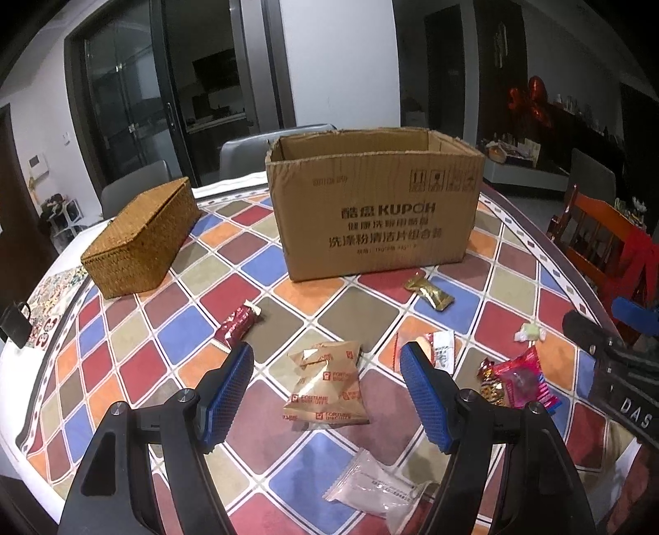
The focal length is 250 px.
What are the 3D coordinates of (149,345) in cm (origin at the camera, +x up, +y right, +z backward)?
(-8.5, -22.7, -25.8)

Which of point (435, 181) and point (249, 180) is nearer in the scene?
point (435, 181)

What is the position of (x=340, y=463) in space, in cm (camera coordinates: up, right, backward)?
(-14.5, 1.1, -16.1)

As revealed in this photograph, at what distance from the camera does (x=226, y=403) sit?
0.08m

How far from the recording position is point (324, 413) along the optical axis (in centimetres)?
17.7

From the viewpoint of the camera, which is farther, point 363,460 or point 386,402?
point 386,402

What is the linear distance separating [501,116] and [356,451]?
288.0cm

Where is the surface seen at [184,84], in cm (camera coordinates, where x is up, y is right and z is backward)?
(273.9, -199.5, -232.6)

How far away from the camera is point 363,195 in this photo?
237mm

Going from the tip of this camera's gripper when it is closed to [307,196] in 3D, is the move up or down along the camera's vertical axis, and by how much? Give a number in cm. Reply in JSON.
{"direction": "up", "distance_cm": 11.4}

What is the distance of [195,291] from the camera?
0.33 m

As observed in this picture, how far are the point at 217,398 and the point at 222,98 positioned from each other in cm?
396.8

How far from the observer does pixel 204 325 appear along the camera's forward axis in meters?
0.28

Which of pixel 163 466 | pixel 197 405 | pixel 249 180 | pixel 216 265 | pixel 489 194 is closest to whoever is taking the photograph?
pixel 197 405

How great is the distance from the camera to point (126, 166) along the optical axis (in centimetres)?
126.7

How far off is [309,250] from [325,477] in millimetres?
226

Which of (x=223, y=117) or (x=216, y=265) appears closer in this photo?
(x=216, y=265)

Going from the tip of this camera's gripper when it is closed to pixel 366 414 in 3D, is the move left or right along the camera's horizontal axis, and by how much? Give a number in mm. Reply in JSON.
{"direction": "right", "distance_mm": 32}

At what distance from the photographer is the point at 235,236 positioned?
0.42 m

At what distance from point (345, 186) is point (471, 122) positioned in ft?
8.77

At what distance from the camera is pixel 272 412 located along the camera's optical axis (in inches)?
7.82

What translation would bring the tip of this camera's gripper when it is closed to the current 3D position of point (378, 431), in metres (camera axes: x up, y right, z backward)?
(-0.089, 0.043, -0.047)

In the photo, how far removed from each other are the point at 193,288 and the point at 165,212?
0.534 feet

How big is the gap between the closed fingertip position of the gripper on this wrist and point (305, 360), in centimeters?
7.9

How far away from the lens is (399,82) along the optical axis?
1.04 metres

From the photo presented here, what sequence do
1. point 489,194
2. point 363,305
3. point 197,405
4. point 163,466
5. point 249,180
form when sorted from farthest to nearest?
point 249,180 > point 489,194 > point 363,305 > point 163,466 > point 197,405

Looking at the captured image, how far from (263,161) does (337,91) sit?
0.81 meters
